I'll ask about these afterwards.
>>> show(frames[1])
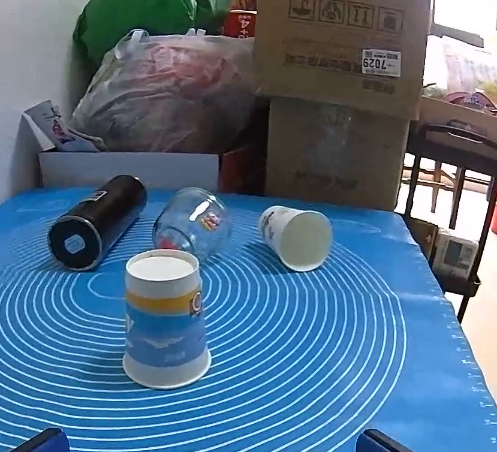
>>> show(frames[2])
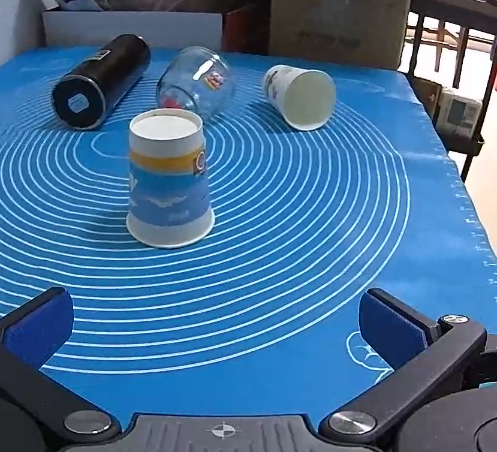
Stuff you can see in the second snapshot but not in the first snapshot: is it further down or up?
down

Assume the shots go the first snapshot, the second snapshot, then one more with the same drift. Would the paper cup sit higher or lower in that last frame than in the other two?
higher

